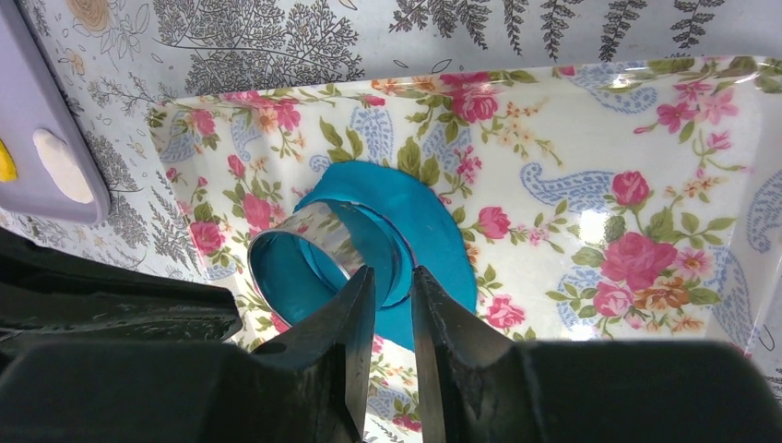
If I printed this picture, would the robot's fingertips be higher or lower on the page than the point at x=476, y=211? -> lower
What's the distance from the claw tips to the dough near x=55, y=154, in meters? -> 0.332m
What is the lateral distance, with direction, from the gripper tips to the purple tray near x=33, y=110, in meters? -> left 0.282m
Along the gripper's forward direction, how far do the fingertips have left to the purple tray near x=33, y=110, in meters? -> 0.186m
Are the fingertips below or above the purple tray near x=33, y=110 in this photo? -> below
